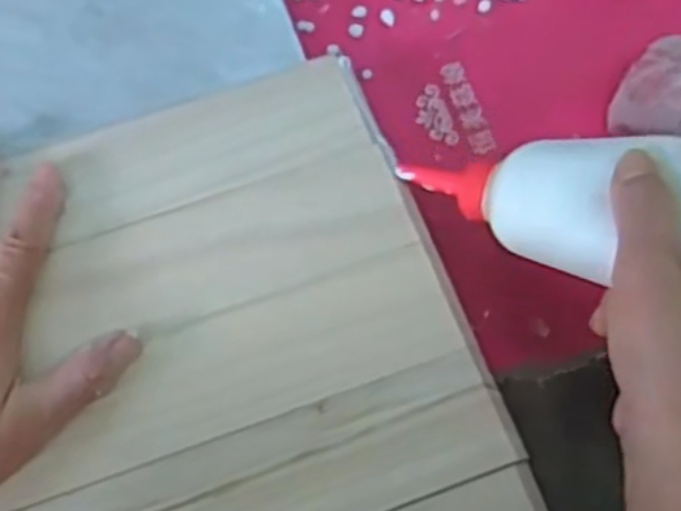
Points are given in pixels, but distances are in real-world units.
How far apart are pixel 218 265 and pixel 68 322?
7.4 cm

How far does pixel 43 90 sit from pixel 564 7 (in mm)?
292

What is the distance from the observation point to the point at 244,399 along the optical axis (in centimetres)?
40.8

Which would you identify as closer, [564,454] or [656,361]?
[656,361]

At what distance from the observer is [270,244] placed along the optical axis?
0.442m

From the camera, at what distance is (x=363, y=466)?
39.8 centimetres

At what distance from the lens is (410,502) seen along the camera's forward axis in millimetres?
393

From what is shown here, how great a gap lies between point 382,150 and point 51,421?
20.6 cm

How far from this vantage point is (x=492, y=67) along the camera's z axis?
1.707 feet

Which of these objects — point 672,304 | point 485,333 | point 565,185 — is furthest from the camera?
point 485,333

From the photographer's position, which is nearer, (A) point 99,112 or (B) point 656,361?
(B) point 656,361

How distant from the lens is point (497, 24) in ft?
1.740

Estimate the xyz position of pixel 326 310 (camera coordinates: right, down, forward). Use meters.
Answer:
(-0.007, 0.027, 0.429)

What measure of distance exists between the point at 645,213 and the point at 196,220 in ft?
0.681

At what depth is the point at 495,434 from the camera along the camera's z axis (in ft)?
1.329

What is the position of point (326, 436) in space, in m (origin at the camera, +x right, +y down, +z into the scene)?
(-0.006, 0.082, 0.403)

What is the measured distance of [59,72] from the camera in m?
0.481

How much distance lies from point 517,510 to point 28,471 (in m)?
0.217

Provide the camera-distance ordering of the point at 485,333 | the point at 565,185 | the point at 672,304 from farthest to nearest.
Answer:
1. the point at 485,333
2. the point at 565,185
3. the point at 672,304

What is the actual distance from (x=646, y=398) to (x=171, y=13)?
1.033ft

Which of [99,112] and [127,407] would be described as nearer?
[127,407]

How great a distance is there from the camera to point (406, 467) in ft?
1.306

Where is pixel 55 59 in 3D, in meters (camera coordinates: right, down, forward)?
(-0.149, -0.102, 0.485)
